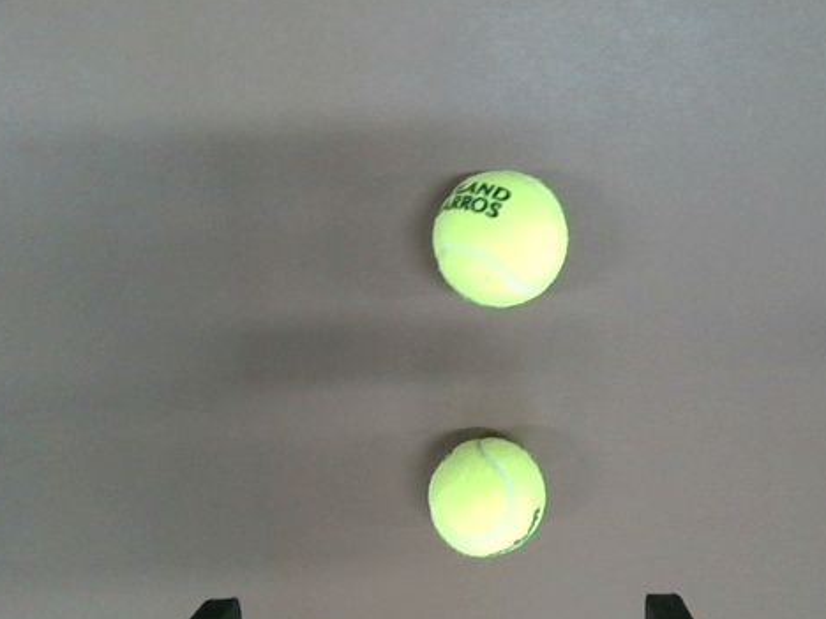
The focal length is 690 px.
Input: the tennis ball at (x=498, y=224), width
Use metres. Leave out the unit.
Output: 0.065
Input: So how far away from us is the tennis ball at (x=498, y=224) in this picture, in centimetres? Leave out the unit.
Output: 31.8
